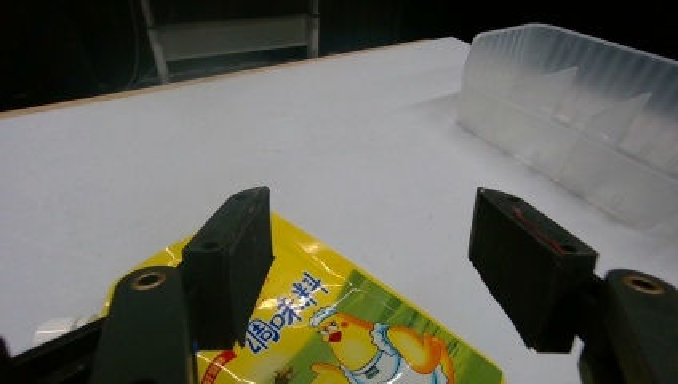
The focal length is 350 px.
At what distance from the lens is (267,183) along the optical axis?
0.30 meters

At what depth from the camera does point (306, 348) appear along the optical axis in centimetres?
17.5

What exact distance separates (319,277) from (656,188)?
25.8cm

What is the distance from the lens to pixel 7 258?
0.23 meters

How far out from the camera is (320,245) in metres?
0.23

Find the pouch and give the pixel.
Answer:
(352, 328)

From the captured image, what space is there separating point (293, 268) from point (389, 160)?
16.1 centimetres

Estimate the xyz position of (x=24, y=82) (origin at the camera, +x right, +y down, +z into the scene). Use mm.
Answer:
(-1239, -434, 1359)

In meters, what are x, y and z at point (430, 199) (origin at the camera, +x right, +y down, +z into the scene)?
(0.078, 0.006, 0.297)

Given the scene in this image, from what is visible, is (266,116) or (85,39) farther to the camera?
(85,39)

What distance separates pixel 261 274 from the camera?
3.64 inches

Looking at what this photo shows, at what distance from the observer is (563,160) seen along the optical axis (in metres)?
0.31

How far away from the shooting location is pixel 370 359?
0.17 m

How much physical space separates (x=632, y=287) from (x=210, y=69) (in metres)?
1.81

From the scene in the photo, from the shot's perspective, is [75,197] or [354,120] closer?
[75,197]

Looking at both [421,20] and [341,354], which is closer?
[341,354]

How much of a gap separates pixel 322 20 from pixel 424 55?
1337mm

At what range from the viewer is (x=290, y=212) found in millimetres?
274
